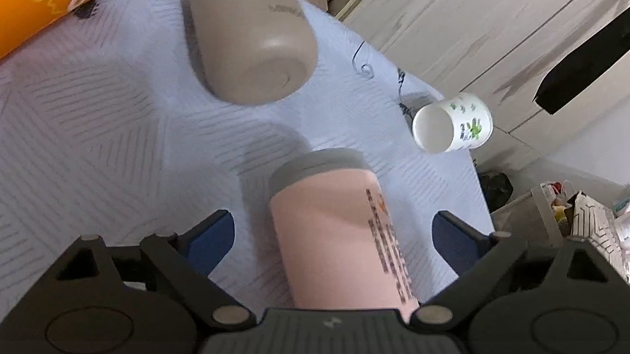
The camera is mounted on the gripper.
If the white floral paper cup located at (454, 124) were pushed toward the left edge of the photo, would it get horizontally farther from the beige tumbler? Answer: no
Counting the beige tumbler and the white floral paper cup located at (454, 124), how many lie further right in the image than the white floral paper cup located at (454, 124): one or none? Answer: none
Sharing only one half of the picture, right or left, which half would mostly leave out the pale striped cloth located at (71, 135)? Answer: right
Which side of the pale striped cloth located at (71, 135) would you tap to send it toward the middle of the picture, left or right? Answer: left
